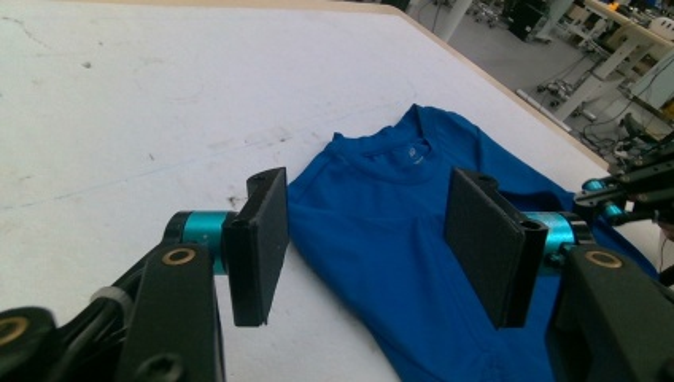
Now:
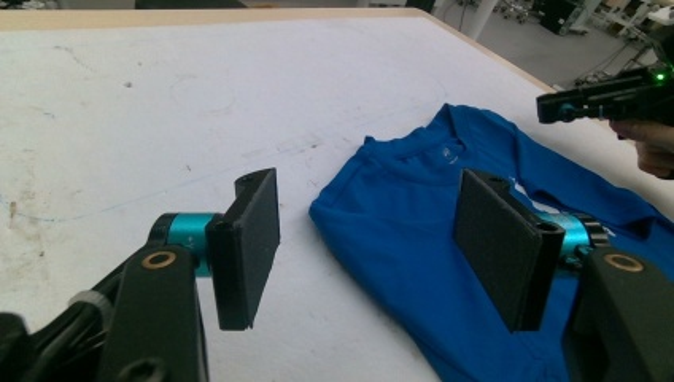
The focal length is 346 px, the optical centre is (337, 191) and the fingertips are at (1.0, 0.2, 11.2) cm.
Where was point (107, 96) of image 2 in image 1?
[63, 75]
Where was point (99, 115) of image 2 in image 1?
[53, 96]
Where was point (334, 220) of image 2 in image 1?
[300, 216]
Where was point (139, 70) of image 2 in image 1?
[99, 50]
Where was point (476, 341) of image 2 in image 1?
[430, 335]
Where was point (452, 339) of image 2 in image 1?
[408, 333]
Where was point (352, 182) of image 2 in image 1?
[319, 178]
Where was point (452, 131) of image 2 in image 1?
[419, 131]
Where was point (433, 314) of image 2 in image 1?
[391, 309]
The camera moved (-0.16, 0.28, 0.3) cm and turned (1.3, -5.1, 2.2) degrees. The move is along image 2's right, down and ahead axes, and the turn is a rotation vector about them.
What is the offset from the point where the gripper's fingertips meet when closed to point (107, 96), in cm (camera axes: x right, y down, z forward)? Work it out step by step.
Same point in image 1: (63, 75)
Lens distortion: small
Without the rotation = (63, 75) rotated by (-1.3, 5.1, -2.2) degrees = (108, 100)
Disparity in y = 100 - 96 = 4 px, too small to triangulate
Depth by eye ≈ 24.9 cm
Right of the camera ≈ -16.7 cm
Down from the camera ≈ -6.9 cm
Offset = (right, down, depth) - fingertips = (-16.7, -6.9, 24.9) - (1.0, 0.2, 11.2) = (-17.7, -7.1, 13.7) cm
Between the fingers? no
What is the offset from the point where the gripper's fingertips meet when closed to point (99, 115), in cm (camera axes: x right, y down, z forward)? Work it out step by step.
Same point in image 1: (53, 96)
Lens distortion: small
Without the rotation = (53, 96) rotated by (-1.3, 5.1, -2.2) degrees = (100, 120)
Disparity in y = 120 - 115 = 5 px, too small to triangulate
Depth by eye ≈ 23.5 cm
Right of the camera = (x - centre x) * depth / focal length = (99 - 337) * 23.5 / 346 = -16.2 cm
Down from the camera = (y - centre y) * depth / focal length = (115 - 191) * 23.5 / 346 = -5.2 cm
Offset = (right, down, depth) - fingertips = (-16.2, -5.2, 23.5) - (1.0, 0.2, 11.2) = (-17.2, -5.4, 12.3) cm
Between the fingers? no
